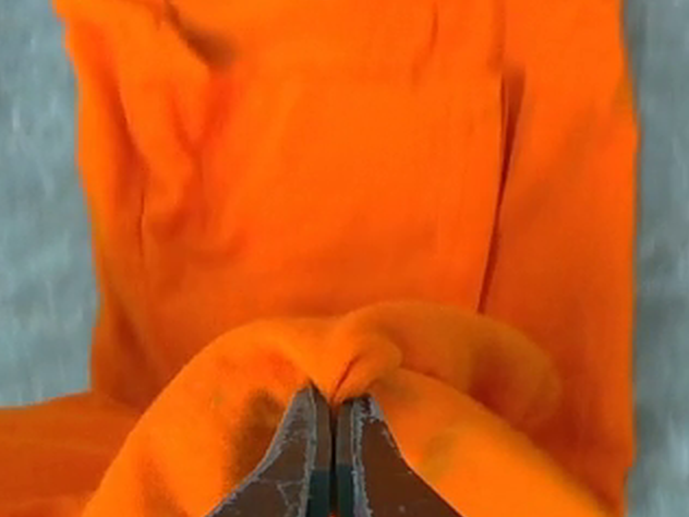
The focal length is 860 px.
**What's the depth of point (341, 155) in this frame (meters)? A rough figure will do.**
roughly 0.32 m

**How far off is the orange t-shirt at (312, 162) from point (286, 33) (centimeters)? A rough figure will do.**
roughly 6 cm

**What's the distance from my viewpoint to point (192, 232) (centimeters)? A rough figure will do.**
roughly 33 cm

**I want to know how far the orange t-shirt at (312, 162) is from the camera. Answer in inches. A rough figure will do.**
roughly 13 in

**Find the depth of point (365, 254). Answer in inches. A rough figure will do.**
roughly 12 in

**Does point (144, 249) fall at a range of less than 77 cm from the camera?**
yes

